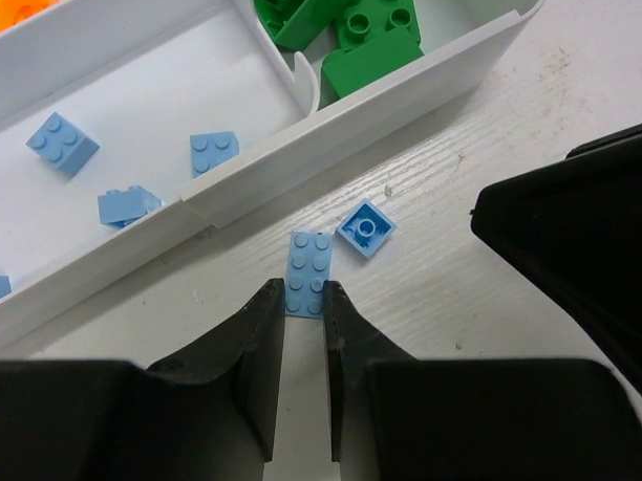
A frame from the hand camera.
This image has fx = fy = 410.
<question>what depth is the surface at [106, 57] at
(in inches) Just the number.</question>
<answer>6.3</answer>
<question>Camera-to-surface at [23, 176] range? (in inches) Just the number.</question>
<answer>6.2</answer>
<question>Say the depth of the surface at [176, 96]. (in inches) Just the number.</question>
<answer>6.4</answer>
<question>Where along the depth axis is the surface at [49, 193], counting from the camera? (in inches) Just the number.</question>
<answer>6.2</answer>
